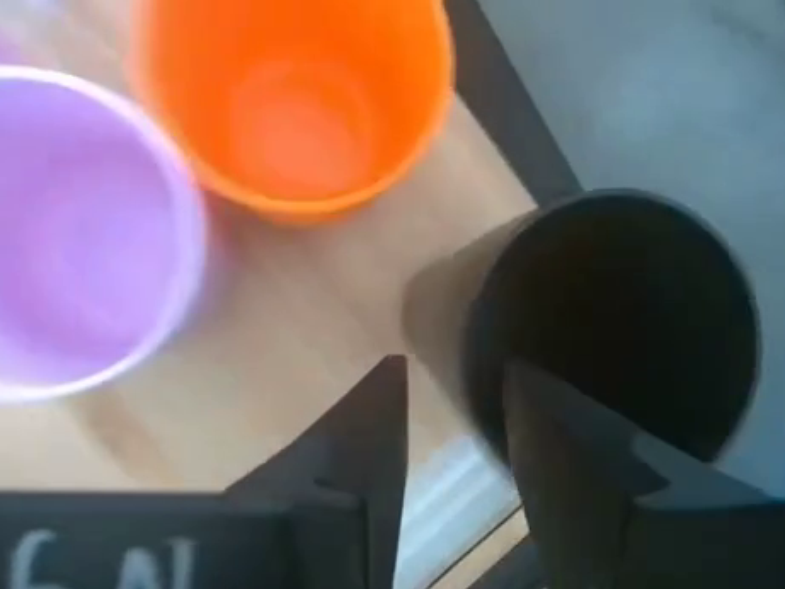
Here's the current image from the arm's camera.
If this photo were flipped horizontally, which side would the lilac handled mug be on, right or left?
right

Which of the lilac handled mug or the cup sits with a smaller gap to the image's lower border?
the lilac handled mug

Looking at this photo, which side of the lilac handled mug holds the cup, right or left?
right

